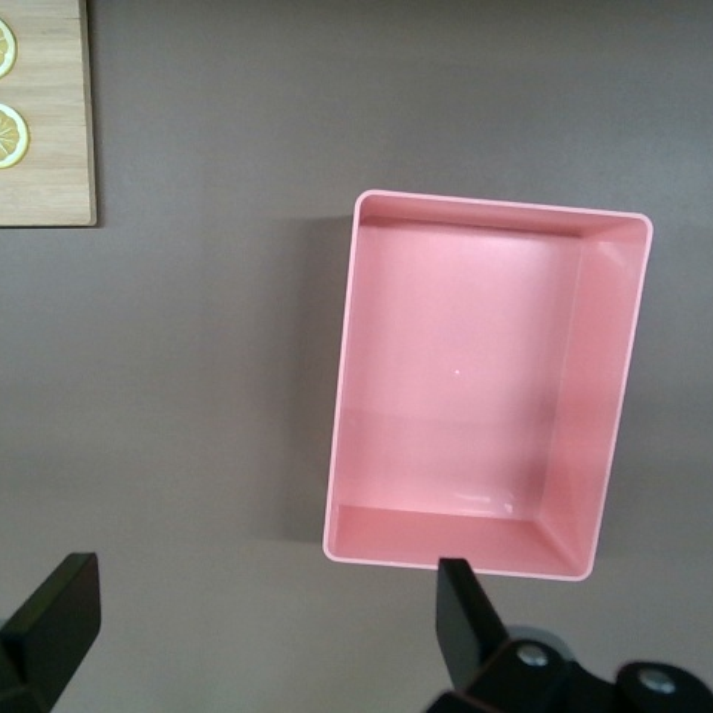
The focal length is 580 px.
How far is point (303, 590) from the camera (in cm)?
62.5
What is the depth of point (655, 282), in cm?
56.7
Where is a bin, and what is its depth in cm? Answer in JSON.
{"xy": [501, 207], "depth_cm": 47.4}
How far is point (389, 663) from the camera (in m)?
0.638
